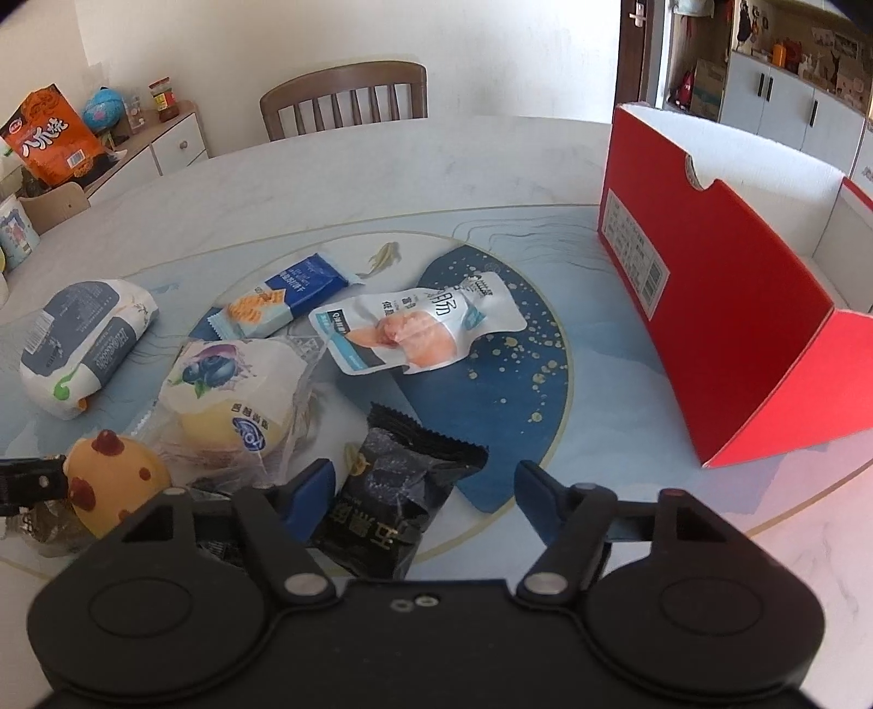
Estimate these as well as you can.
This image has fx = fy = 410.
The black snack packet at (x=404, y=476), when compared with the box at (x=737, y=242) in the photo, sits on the left.
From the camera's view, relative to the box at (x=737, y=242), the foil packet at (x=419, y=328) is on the left.
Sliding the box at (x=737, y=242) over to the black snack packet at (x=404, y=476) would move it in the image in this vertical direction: down.
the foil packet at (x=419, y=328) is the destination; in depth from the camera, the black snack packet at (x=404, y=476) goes farther
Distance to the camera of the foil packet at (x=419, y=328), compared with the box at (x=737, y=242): farther.
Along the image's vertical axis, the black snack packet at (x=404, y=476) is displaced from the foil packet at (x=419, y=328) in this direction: down.
